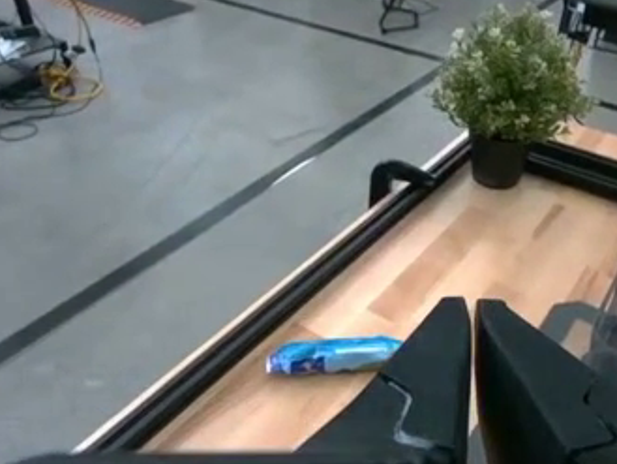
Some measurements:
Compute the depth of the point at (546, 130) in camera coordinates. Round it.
0.66 metres
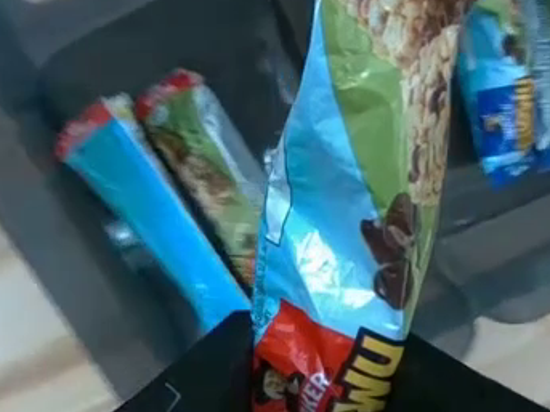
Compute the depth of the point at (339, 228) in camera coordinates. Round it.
0.08 metres
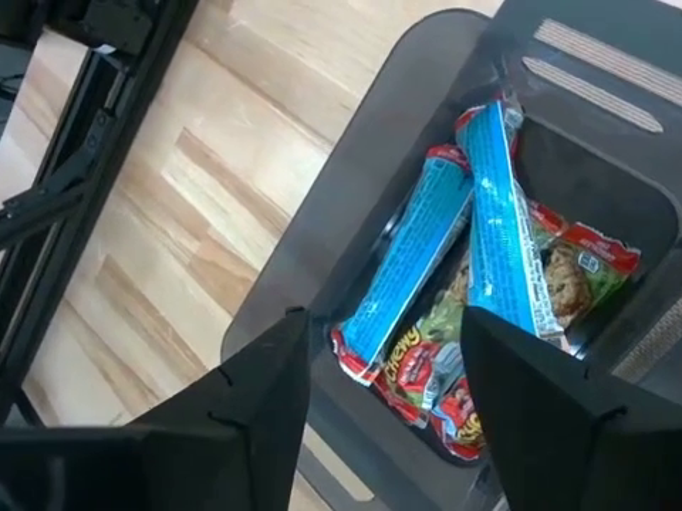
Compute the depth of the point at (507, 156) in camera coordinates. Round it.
0.20 metres
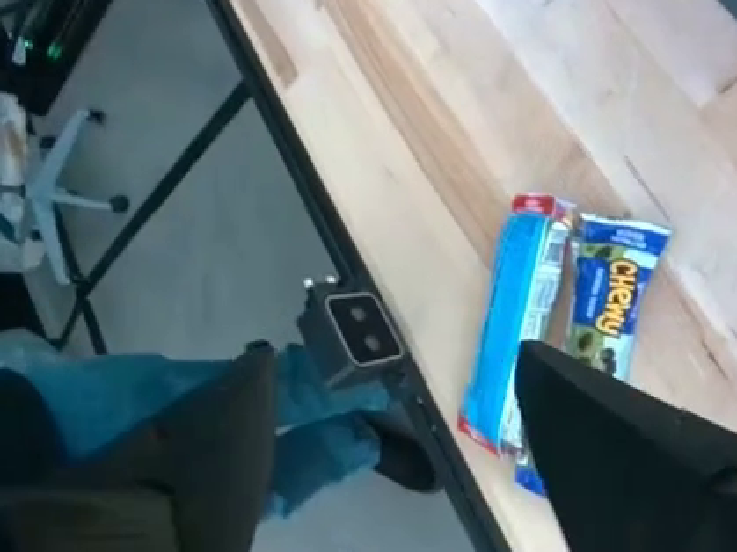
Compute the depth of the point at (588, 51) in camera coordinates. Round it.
0.28 metres
